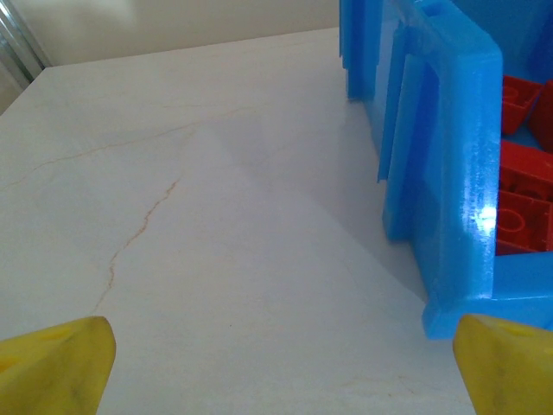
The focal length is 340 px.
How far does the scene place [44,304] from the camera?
18.4cm

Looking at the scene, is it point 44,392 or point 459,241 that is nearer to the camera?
point 44,392

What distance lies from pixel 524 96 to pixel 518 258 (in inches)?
6.21

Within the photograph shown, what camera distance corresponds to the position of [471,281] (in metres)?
0.10

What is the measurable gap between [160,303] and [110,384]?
0.135 ft

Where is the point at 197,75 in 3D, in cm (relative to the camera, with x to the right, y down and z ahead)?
(-8.0, -13.2, 34.1)

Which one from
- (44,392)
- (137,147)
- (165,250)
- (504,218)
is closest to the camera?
(44,392)

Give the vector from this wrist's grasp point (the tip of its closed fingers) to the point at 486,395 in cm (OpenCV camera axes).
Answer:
(4.9, 1.0, -1.3)

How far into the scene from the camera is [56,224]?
225 millimetres

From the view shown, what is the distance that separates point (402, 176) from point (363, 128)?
0.12 meters

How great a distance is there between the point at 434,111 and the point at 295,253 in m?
0.10

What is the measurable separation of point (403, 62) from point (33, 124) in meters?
0.34

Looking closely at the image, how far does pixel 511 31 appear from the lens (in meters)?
0.25

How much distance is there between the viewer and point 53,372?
7.2cm

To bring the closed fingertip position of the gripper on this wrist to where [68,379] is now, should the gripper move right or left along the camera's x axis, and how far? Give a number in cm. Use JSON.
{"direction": "left", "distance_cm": 4.9}

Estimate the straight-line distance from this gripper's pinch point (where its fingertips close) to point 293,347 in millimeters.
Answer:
65

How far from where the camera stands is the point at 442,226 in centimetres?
10.1

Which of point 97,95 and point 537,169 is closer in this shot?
point 537,169

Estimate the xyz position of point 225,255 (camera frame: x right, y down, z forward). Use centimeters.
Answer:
(-2.9, 2.7, 19.0)

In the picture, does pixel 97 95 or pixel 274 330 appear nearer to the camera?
pixel 274 330

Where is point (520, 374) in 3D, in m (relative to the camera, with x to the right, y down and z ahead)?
(0.050, 0.034, 0.069)

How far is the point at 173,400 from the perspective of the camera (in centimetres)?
14.4

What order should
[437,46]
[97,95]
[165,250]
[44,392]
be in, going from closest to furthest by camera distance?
1. [44,392]
2. [437,46]
3. [165,250]
4. [97,95]

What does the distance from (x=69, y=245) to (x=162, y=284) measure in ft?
0.25

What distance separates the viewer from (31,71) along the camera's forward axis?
417 millimetres

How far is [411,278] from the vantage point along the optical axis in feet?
0.55

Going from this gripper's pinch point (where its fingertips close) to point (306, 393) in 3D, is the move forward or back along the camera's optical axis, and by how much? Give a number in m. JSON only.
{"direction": "forward", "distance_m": 0.045}
